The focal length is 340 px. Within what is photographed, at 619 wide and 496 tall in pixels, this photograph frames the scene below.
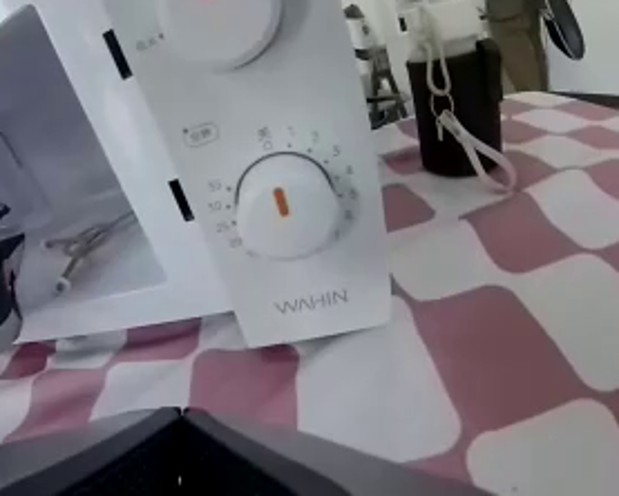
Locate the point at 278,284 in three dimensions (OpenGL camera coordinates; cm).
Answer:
(-1.4, -1.7, -16.1)

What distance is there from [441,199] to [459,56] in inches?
4.67

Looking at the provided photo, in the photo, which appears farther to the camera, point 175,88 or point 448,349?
point 448,349

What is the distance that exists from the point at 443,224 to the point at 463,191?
5.7 centimetres

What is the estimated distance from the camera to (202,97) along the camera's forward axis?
0.364 feet

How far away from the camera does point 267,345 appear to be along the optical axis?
18.2 centimetres

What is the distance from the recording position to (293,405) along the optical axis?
164 millimetres

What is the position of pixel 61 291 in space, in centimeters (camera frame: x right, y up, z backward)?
(-19.7, -3.6, -22.1)

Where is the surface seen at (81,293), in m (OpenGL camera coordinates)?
(-0.169, -0.036, -0.213)

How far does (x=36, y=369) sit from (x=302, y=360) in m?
0.215

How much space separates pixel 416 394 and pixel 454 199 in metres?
0.185

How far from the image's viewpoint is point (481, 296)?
0.663 feet

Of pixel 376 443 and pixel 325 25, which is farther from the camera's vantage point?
pixel 376 443

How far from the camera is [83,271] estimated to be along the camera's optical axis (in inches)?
9.62

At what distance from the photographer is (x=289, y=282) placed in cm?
16.0

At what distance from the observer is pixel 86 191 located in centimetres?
39.5

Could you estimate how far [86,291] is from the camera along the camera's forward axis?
214 mm

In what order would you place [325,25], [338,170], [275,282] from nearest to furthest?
[325,25], [338,170], [275,282]

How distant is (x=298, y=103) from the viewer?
0.385 ft

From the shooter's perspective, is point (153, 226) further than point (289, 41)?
Yes

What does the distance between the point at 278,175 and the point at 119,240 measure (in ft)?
0.757

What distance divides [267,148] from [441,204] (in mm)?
208

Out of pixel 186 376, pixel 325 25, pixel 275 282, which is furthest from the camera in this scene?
pixel 186 376
